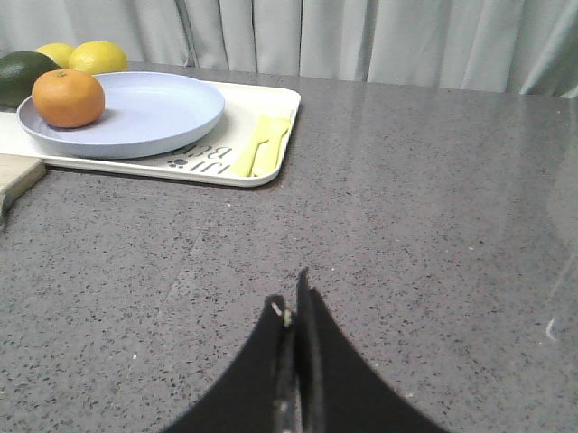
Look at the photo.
Input: How far does the camera sit from the surface at 192,111, in centimeters?
Output: about 58.5 cm
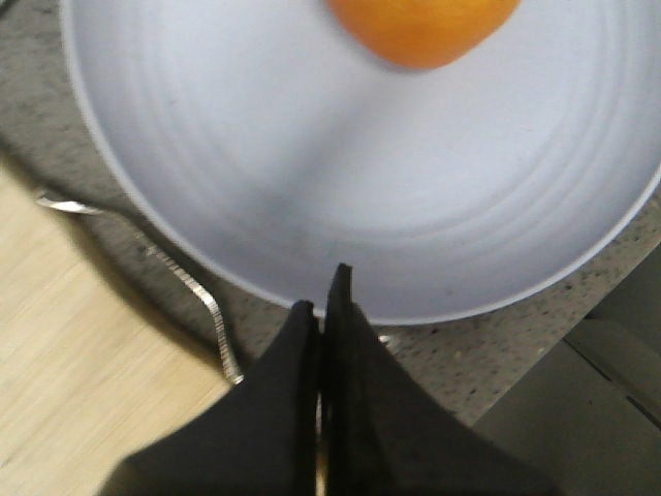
Input: How far does the camera sit from the surface at 232,193, in centimeters?
Output: about 21.0 cm
